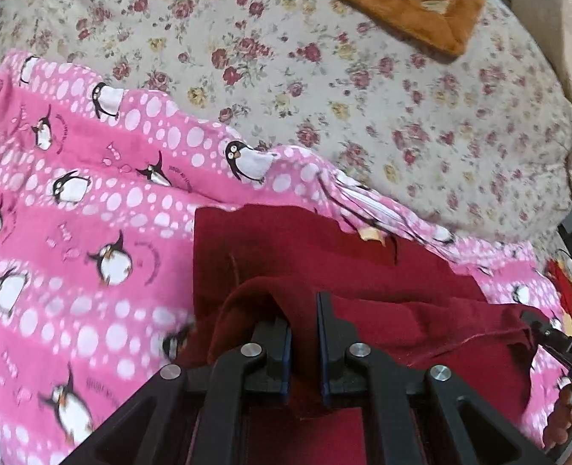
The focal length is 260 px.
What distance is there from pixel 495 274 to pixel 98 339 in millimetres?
593

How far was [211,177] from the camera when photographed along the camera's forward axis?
273 mm

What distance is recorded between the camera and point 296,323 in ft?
0.328

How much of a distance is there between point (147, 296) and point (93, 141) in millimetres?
201

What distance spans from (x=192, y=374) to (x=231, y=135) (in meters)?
0.231

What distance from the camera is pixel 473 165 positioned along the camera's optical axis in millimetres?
365

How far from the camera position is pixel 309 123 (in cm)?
29.3

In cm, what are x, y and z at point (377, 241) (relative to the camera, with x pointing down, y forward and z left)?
(1.1, 30.4, -11.0)

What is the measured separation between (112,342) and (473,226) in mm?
514

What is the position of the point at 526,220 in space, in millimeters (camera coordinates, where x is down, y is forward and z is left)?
(-28, 406, -543)

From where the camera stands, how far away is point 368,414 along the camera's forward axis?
57mm

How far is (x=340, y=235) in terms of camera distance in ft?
0.947

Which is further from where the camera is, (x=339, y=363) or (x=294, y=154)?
(x=294, y=154)

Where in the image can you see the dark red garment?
(349, 269)

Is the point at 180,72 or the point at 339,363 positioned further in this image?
the point at 180,72

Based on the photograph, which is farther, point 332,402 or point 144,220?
point 144,220

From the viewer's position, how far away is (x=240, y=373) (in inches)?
2.81

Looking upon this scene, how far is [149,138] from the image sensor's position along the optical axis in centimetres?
24.8
